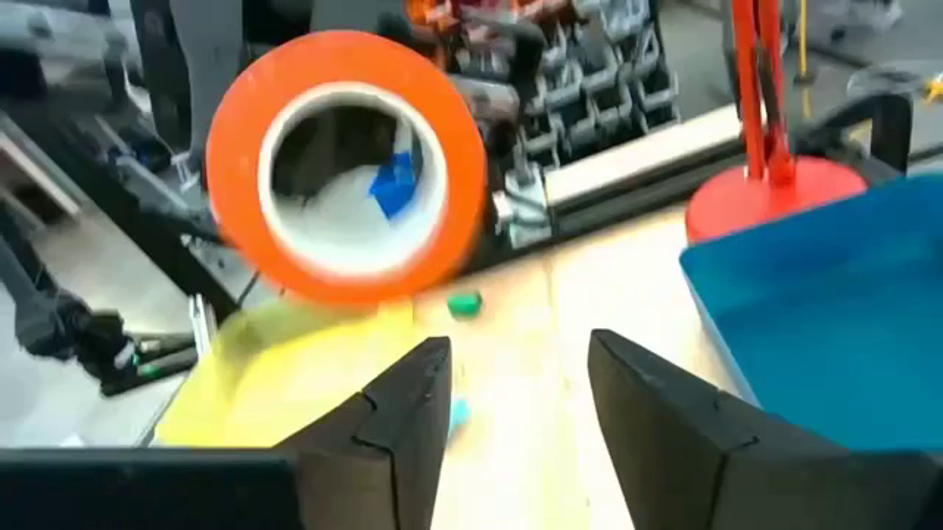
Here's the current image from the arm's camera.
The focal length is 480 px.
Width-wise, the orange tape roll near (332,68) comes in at 6.3 centimeters.
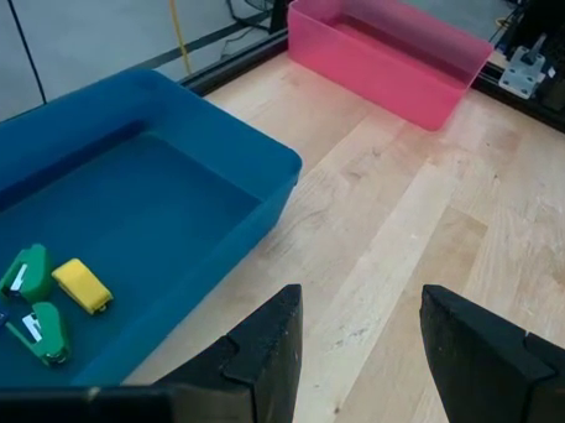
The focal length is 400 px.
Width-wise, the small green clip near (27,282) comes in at 3.0 centimeters.
